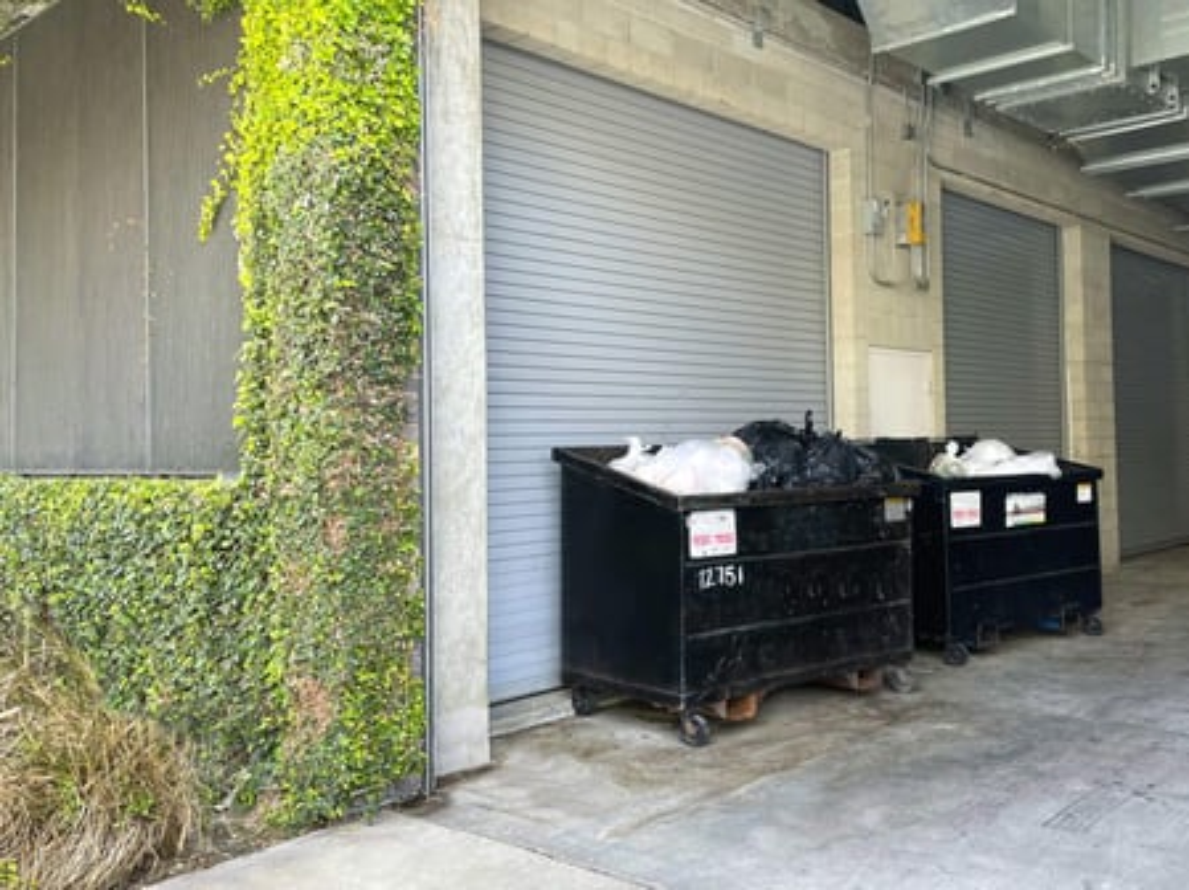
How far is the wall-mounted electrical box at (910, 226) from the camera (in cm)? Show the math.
Edge pixels: (911, 198), (911, 247)
Real size ≈ 37.1 cm
Size in pixels = 247 - 198 = 49 px
Focal length ≈ 1090 px
Depth = focal length · real size / size in pixels = 1090 · 37.1 / 49 = 825.3 cm
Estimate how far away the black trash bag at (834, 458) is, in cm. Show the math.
Edge pixels: (828, 431), (828, 486)
Real size ≈ 28.8 cm
Size in pixels = 486 - 431 = 55 px
Depth = focal length · real size / size in pixels = 1090 · 28.8 / 55 = 570.8 cm
